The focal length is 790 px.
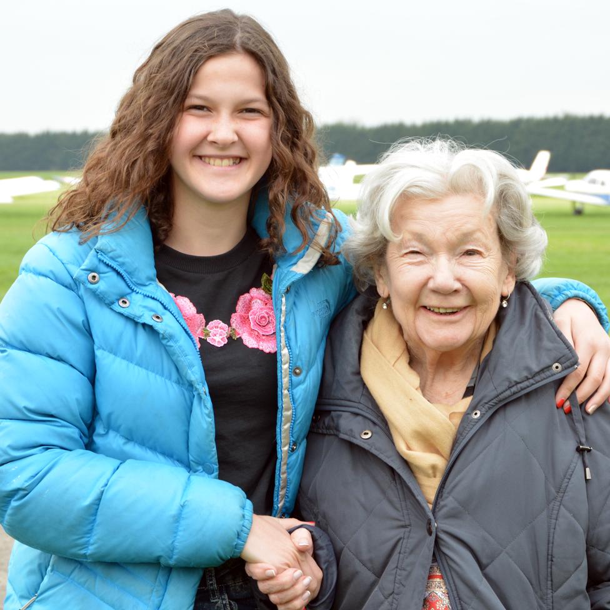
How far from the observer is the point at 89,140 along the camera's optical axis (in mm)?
2766

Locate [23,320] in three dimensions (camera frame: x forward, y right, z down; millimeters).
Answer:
(2059, -733, 40)

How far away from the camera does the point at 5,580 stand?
375cm

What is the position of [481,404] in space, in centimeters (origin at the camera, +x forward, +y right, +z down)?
(228, 51, 29)

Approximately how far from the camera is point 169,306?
218 centimetres

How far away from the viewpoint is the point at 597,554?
223cm

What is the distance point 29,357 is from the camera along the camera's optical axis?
205 cm

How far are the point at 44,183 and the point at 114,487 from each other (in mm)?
47564

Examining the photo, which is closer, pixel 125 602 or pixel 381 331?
pixel 125 602

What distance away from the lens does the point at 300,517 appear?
2488 millimetres

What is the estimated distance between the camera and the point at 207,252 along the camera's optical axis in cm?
244

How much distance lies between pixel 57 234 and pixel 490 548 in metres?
1.51

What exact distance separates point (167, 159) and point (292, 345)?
0.68 meters

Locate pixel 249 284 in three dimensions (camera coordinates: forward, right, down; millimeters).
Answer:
(2453, -174, -65)

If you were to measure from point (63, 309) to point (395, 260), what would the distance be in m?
1.02

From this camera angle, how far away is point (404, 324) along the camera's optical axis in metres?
2.52

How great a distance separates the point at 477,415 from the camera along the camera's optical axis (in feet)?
7.44

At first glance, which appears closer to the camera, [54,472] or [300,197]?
[54,472]

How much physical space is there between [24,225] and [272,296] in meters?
35.3

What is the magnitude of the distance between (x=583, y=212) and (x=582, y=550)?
46.9 meters

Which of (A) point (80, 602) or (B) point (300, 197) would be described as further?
(B) point (300, 197)
